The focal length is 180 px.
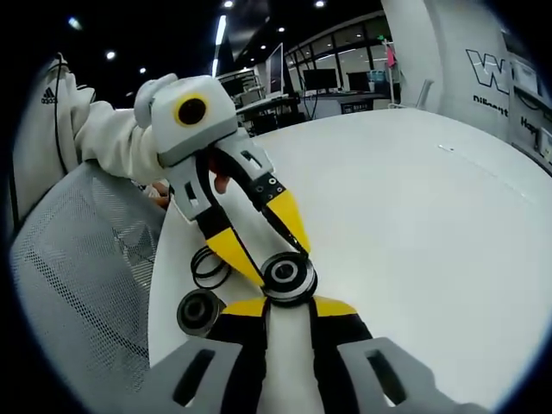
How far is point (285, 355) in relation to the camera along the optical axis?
91 millimetres

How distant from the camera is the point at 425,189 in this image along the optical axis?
7.33 inches

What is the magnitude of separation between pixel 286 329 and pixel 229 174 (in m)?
0.140

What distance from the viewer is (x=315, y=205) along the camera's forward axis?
0.687 feet

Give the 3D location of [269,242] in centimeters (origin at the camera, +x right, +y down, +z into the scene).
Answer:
(-1.5, 3.0, 17.9)

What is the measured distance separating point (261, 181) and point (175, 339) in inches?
6.09

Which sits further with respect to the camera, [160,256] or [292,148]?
[292,148]

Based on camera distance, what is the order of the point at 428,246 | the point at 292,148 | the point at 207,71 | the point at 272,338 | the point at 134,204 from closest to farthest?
the point at 272,338 → the point at 428,246 → the point at 134,204 → the point at 292,148 → the point at 207,71

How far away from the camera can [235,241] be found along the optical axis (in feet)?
0.398

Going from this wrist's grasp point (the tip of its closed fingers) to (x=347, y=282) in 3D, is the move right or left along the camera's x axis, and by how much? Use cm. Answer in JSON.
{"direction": "right", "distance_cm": 4.4}

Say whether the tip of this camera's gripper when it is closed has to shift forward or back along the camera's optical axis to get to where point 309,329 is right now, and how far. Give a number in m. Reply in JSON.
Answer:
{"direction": "back", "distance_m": 0.021}

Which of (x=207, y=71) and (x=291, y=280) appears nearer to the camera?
(x=291, y=280)

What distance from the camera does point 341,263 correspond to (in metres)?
0.141

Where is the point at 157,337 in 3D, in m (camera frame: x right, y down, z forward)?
(-0.115, 0.114, 0.105)

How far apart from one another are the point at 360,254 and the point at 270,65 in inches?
36.62

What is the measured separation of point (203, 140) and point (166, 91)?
0.190 feet

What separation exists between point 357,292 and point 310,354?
0.056m

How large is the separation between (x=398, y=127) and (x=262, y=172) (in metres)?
0.508

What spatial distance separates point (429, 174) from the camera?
210 millimetres

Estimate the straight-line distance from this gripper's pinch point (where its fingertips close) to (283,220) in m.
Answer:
0.057

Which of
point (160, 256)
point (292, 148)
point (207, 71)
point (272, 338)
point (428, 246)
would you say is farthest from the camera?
point (207, 71)

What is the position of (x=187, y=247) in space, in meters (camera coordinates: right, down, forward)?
(-0.119, 0.043, 0.199)

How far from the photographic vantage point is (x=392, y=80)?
1.617m

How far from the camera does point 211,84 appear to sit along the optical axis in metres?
0.111

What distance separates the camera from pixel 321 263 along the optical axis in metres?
0.146

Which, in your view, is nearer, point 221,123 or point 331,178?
point 221,123

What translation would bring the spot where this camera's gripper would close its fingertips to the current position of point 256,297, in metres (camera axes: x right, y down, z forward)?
(-0.026, 0.005, 0.008)
